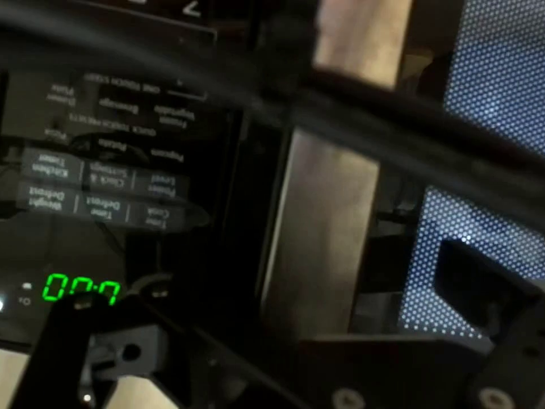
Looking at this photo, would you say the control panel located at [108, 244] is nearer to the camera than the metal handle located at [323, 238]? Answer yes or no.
No

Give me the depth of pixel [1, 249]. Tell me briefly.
It's about 14.8 cm away.

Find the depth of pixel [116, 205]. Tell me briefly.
That's 15.3 cm.

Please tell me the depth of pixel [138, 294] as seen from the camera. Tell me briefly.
Around 11.8 cm.

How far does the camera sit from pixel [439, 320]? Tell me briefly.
Pixel [439, 320] sits about 16.6 cm away.

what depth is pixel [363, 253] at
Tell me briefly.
11.3 cm.

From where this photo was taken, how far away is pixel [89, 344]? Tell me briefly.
Depth: 9.0 cm.

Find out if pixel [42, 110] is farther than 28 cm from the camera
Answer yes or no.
No

